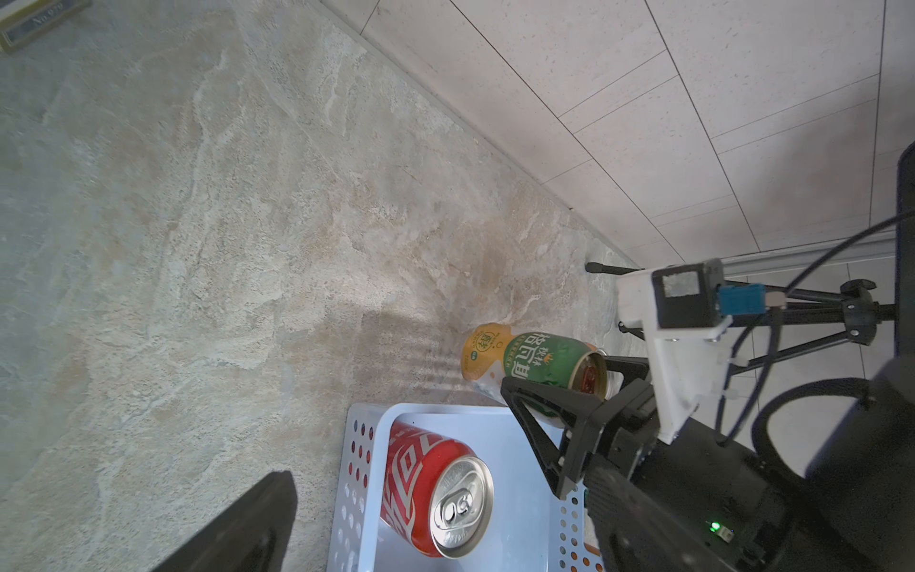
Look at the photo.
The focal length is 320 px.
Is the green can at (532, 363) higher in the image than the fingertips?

Yes.

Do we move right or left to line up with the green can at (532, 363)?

The answer is right.

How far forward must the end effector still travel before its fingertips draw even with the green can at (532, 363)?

137mm in the pointing direction.

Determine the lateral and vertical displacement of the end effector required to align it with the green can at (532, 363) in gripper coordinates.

You'd move 68mm to the right and 64mm down.

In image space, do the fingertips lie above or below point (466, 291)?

The fingertips appear below point (466, 291) in the picture.

